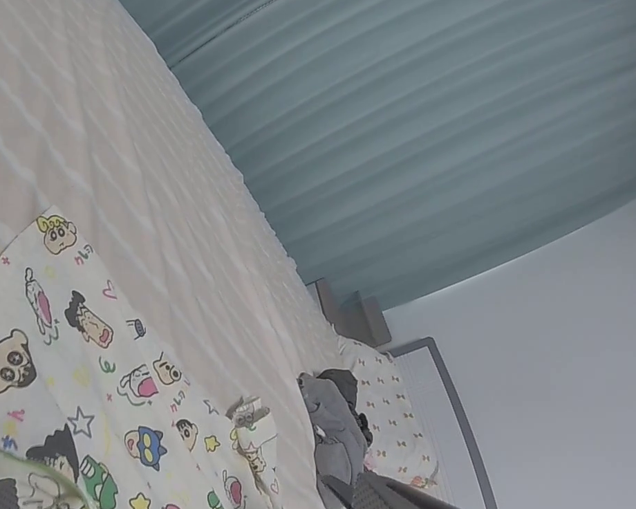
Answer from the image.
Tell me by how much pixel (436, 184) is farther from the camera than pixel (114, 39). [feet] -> About 3.5 ft.
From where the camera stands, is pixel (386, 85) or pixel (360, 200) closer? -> Pixel (386, 85).
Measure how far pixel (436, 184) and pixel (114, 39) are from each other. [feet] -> About 4.8 ft.
